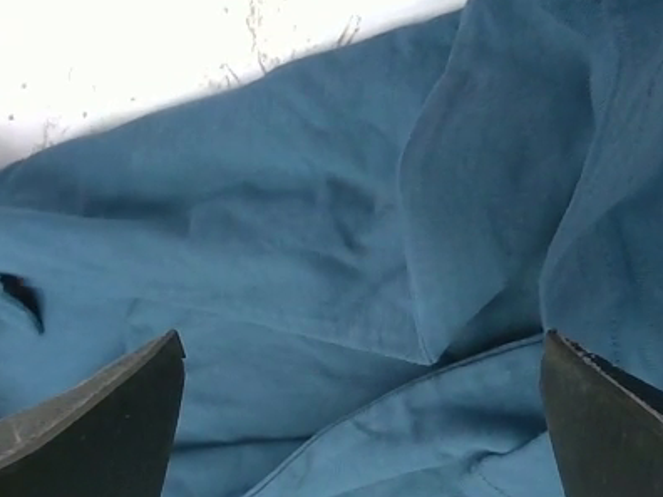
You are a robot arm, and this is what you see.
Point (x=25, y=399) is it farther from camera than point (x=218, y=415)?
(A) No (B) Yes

B

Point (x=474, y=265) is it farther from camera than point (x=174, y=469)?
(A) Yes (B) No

B

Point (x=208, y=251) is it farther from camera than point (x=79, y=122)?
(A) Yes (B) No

B

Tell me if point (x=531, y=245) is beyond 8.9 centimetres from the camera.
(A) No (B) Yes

B

